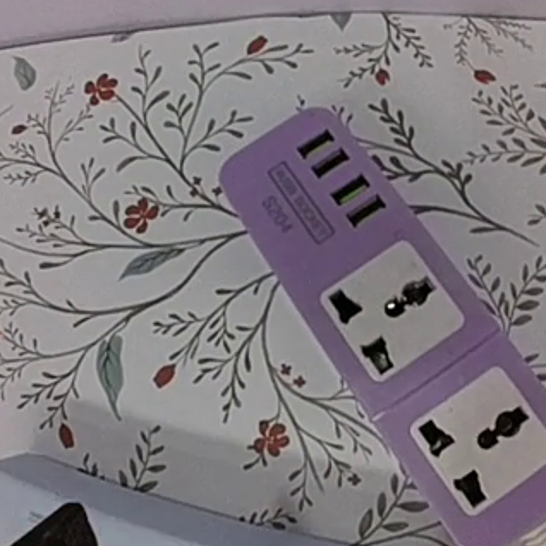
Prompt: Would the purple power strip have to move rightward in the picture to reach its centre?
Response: no

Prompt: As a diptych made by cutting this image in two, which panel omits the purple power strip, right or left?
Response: left

